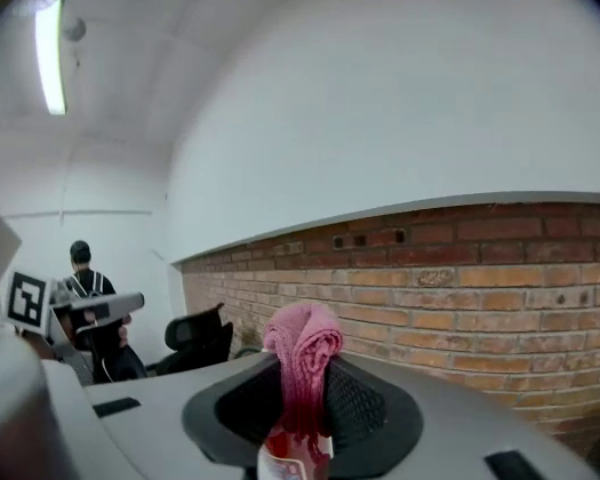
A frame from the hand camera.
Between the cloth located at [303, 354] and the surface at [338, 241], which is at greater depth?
the surface at [338, 241]

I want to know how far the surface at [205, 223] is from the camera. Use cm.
100.7 centimeters

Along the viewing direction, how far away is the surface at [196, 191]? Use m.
1.165 meters

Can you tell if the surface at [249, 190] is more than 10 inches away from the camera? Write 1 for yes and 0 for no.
1

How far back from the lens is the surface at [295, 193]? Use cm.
51.2 centimeters

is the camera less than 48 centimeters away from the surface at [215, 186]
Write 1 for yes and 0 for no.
0

